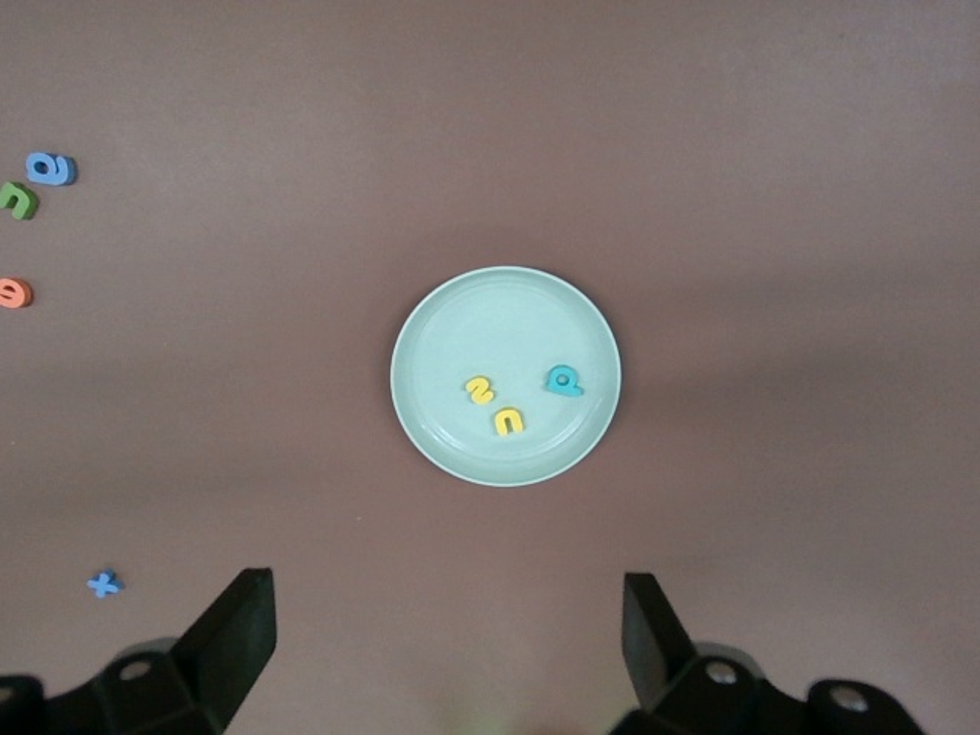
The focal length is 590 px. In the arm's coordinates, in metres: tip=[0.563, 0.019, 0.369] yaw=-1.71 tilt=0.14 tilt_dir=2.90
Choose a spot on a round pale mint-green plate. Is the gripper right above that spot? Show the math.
Round pale mint-green plate: at (506, 325)
Going straight down, the gripper lands at: (482, 331)
Error right in the image ≈ 0.020 m
Error up in the image ≈ 0.006 m
Image right, in the arm's axes = (cos(yaw), sin(yaw)) = (cos(-1.71), sin(-1.71)) = (-0.139, -0.990)
Image up, in the arm's axes = (-sin(yaw), cos(yaw)) = (0.990, -0.139)
Move = error right × image right + error up × image up = 0.020 × (-0.139, -0.990) + 0.006 × (0.990, -0.139) = (0.003, -0.021) m
Goal = tip + move = (0.563, 0.019) + (0.003, -0.021) = (0.566, -0.002) m
Length of the move = √(0.003² + (-0.021)²) = 0.021 m
Lined up (within 0.02 m)? 0.021 ≥ 0.02, so no
